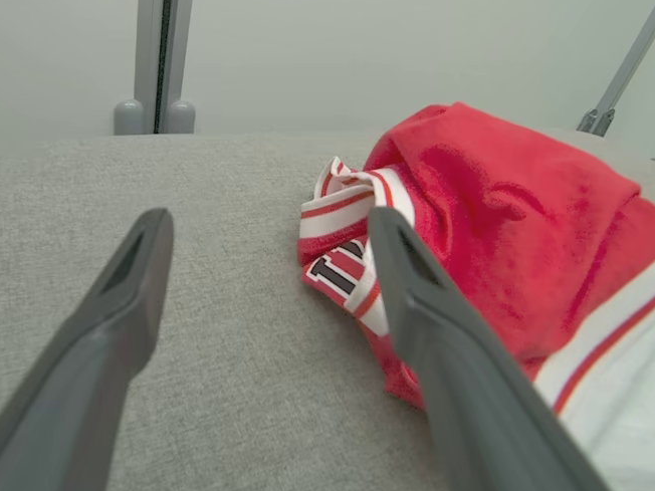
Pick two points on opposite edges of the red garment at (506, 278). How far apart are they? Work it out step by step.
Physical span ≈ 12.5 cm
Endpoints: (388, 132), (587, 378)
Span in pixels = √((587 - 388)² + (378 - 132)²) = 316 px
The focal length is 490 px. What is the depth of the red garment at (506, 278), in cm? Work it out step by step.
Depth = focal length × physical span / span in pixels = 490 × 12.5 / 316 = 19.4 cm
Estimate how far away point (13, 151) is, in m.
0.295
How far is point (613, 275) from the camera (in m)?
0.176
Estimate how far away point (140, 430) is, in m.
0.167
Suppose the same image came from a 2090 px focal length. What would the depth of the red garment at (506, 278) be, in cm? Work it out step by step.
Depth = focal length × physical span / span in pixels = 2090 × 12.5 / 316 = 82.7 cm
